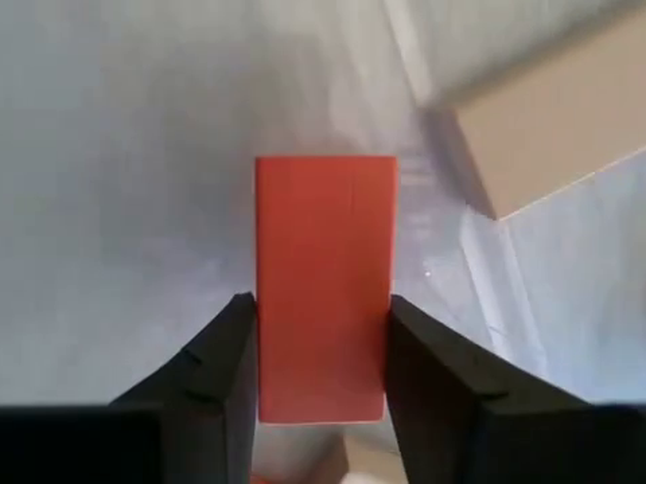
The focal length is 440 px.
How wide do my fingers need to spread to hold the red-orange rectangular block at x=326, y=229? approx. 2.7 centimetres
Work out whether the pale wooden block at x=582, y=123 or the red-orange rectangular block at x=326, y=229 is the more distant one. the pale wooden block
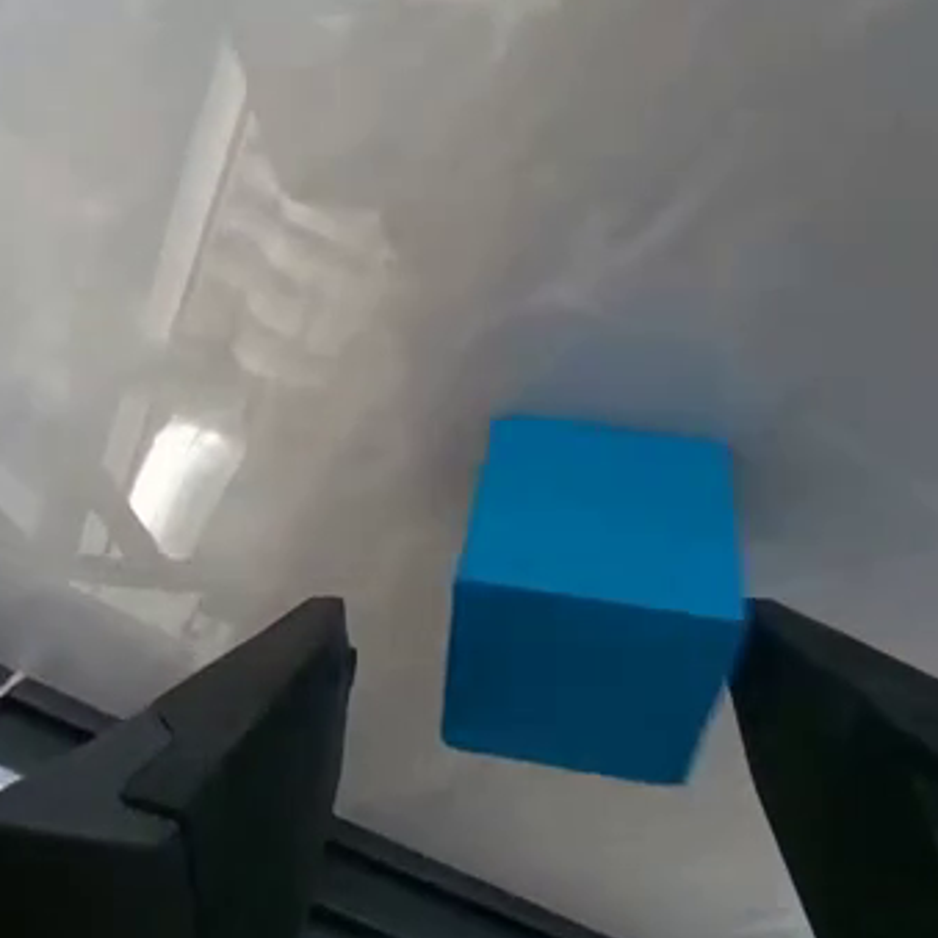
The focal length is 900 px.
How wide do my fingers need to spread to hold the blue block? approx. 2.7 centimetres
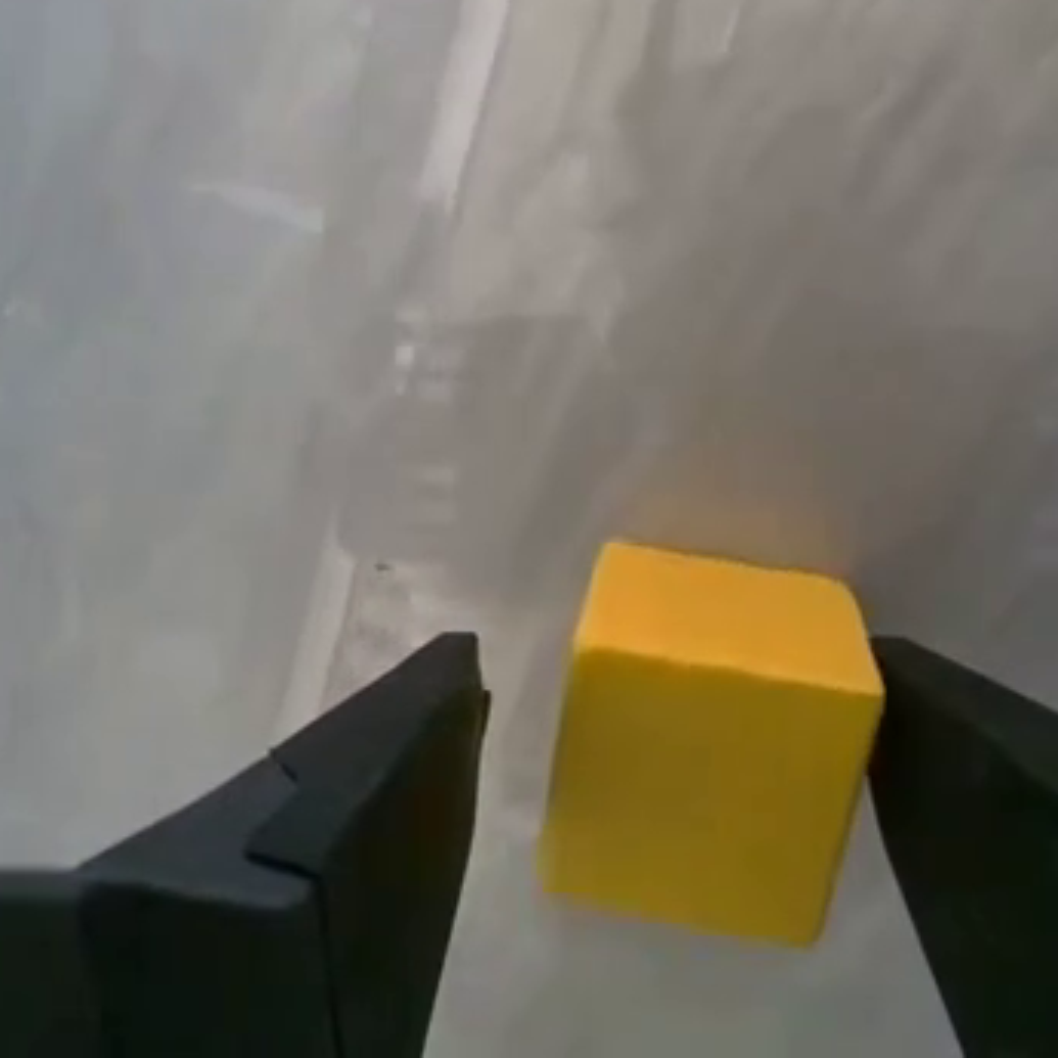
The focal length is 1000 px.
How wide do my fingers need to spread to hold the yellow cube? approx. 2.8 centimetres
